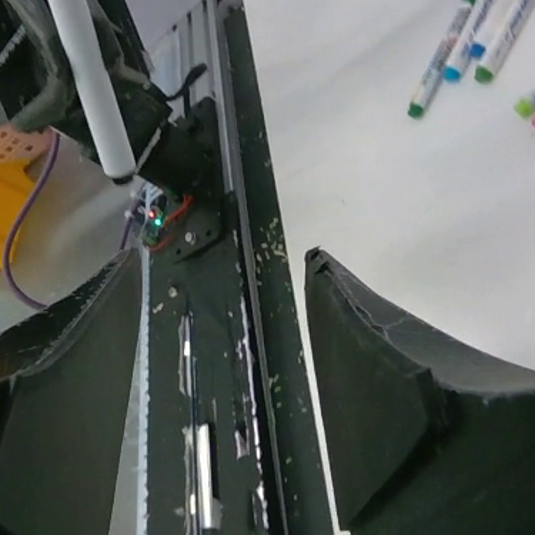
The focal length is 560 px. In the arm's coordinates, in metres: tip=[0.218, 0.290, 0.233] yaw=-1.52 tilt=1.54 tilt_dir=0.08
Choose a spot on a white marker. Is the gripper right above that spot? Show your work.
White marker: pixel (460, 57)
Where the gripper would land: (509, 421)
Gap right in the image ≈ 0.040 m (as if seen from straight overhead; perspective puts the point's pixel left of the landing spot)
Gap up in the image ≈ 0.247 m
Image right, in the arm's axes = (cos(yaw), sin(yaw)) = (cos(-1.52), sin(-1.52)) = (0.051, -0.999)
Image up, in the arm's axes = (-sin(yaw), cos(yaw)) = (0.999, 0.051)
Move = gap right × image right + gap up × image up = 0.040 × (0.051, -0.999) + 0.247 × (0.999, 0.051) = (0.249, -0.027) m
New position = tip + move = (0.218, 0.290) + (0.249, -0.027) = (0.467, 0.263) m
Length of the move = √(0.249² + (-0.027)²) = 0.250 m
Lined up (within 0.02 m)? 0.250 ≥ 0.02, so no
